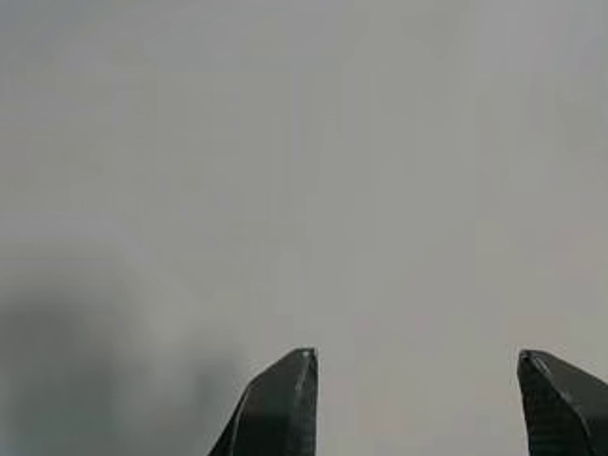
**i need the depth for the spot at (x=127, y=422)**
31.1 centimetres

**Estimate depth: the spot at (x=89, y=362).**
32.3 centimetres

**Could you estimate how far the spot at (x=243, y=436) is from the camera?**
8.3 centimetres

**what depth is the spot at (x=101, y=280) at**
34.0 centimetres

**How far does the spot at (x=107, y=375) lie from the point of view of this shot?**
32.0 centimetres

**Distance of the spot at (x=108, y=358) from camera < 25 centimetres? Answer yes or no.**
no

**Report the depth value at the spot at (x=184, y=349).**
32.2 centimetres

